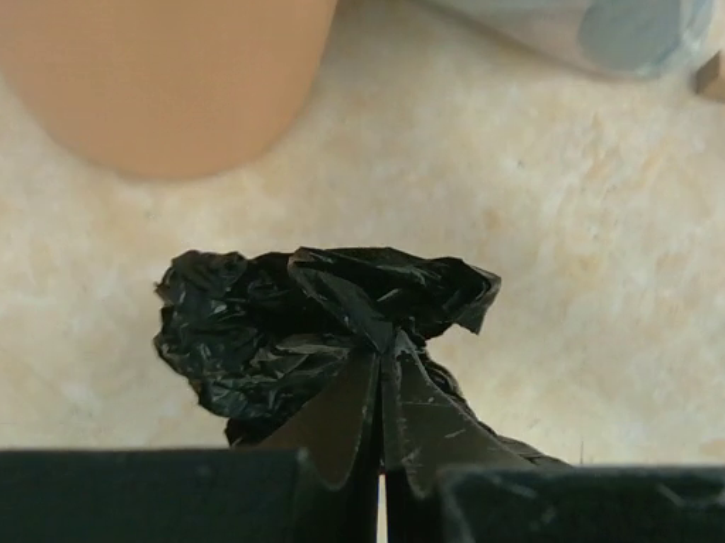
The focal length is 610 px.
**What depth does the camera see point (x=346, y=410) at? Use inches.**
3.8 in

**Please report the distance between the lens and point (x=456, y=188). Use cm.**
47.2 cm

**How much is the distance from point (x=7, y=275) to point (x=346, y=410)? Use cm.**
37.1 cm

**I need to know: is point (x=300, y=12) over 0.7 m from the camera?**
No

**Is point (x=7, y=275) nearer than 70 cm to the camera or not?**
Yes

